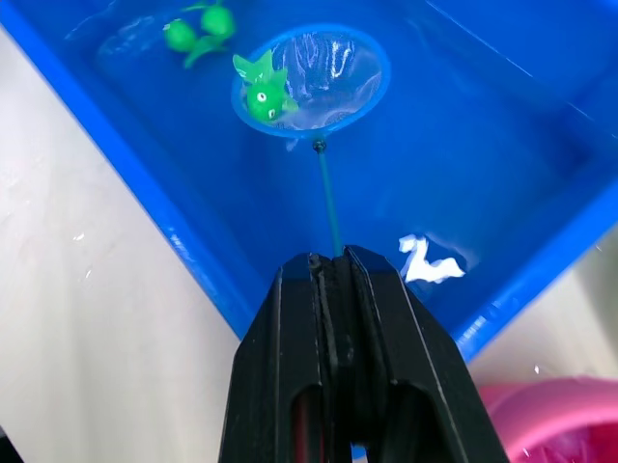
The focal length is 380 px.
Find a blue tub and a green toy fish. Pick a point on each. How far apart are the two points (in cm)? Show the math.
Blue tub: pixel (505, 77), depth ≈ 19.9 cm
Green toy fish: pixel (268, 98), depth ≈ 18.2 cm
Difference in the image plane ≈ 12.5 cm
Depth difference = 19.9 - 18.2 = 1.7 cm
Total distance = √(difference in the image plane² + depth difference²) = √(12.5² + 1.7²) = 12.6 cm
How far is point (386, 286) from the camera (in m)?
0.069
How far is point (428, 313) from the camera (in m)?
0.066
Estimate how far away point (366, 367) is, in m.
0.061
